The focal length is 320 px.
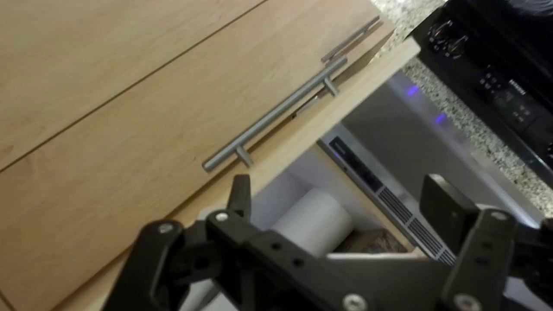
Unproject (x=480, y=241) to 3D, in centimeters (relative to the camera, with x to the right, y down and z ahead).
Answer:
(6.0, 2.5, 9.4)

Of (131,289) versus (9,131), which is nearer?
(131,289)

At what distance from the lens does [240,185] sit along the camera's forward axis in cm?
14.0

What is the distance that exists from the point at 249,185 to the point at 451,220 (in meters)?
0.087

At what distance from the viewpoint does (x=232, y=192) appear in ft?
0.441

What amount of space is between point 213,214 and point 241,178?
0.036 metres

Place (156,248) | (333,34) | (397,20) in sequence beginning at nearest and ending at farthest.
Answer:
(156,248) → (333,34) → (397,20)

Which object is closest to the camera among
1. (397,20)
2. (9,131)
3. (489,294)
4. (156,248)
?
(489,294)

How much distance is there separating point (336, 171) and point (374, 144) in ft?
0.346

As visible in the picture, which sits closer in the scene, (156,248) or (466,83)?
(156,248)

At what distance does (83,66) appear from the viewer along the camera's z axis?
0.634 m

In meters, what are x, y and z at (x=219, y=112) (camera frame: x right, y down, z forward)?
(-0.123, -0.091, 0.661)

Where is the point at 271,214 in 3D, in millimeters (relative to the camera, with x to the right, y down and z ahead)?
(-20, 168, 916)

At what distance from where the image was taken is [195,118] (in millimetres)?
648

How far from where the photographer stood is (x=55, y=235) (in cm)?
54.7

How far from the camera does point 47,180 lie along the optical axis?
0.566 metres

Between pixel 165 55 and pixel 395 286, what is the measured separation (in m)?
0.695

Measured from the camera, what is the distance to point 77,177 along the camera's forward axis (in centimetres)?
57.6

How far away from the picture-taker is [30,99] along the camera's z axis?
1.959ft

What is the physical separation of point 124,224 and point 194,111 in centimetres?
25.2

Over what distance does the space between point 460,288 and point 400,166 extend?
2.121ft

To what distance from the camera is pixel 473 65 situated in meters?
1.087
